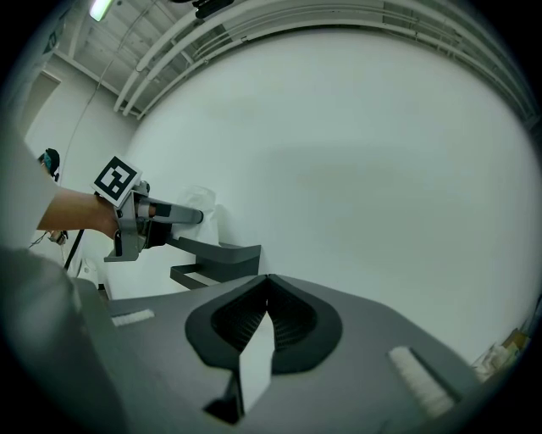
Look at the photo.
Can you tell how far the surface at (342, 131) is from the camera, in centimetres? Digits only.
22.8
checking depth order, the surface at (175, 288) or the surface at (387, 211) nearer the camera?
surface at (387, 211)
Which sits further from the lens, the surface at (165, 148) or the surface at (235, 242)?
surface at (165, 148)
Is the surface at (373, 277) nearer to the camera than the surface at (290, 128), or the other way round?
surface at (373, 277)
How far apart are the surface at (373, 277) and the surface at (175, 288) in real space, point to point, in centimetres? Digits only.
52.9
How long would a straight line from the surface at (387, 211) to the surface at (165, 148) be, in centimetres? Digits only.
79.8
